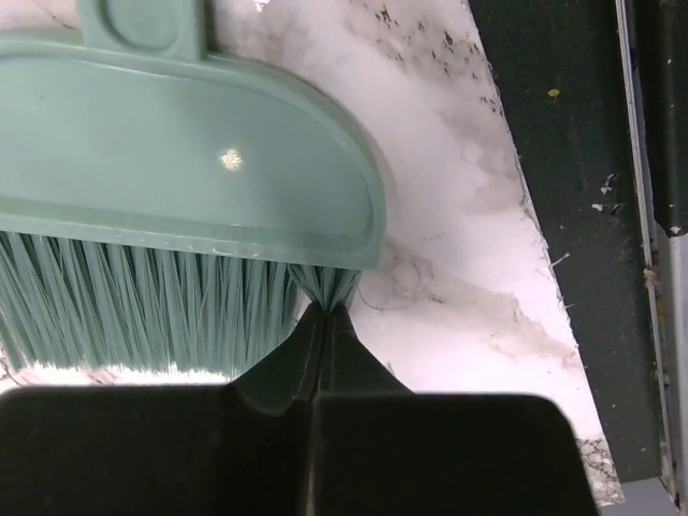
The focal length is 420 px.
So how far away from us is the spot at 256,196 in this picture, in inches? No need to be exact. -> 5
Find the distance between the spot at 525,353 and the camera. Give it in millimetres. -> 171
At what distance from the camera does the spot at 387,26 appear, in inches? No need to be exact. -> 4
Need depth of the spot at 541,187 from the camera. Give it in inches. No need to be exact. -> 5
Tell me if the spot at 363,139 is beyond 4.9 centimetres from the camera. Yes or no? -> yes
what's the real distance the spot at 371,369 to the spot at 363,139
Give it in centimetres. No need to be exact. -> 6
